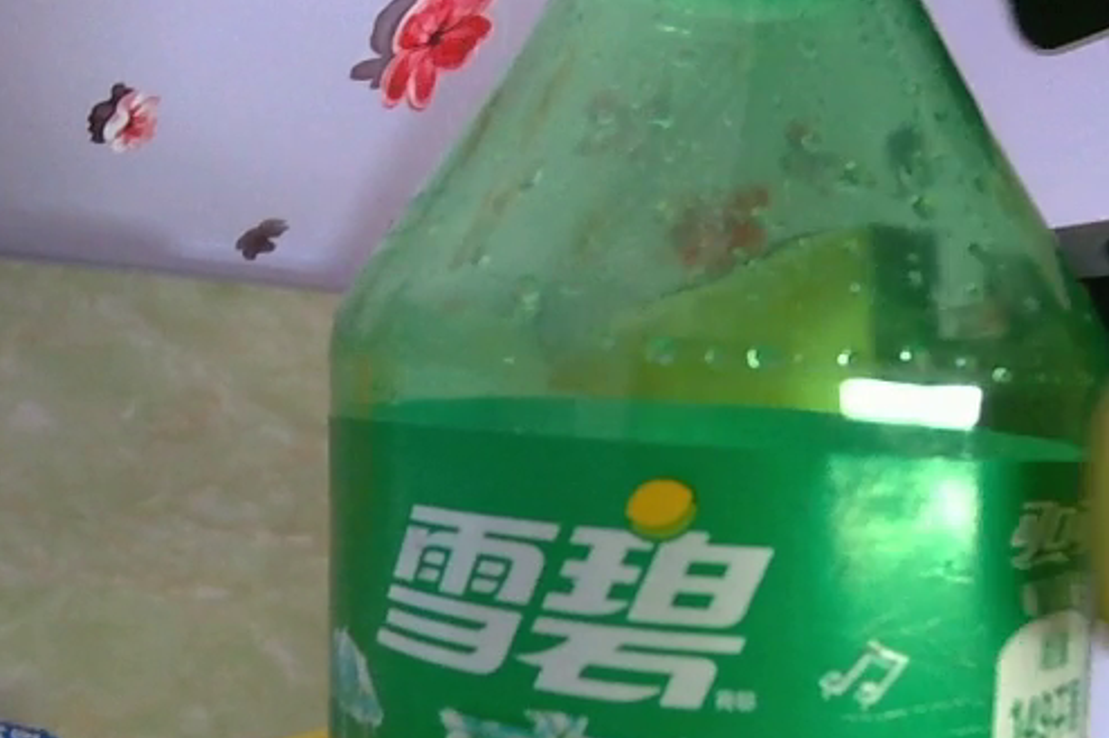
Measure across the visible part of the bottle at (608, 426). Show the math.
Actual size ~ 4.8 cm
Opposite edges: (333, 426), (1085, 426)
Size in pixels = 1085 - 333 = 752 px
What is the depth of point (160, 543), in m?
0.459
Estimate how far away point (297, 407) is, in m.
0.596
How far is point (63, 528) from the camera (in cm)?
42.9
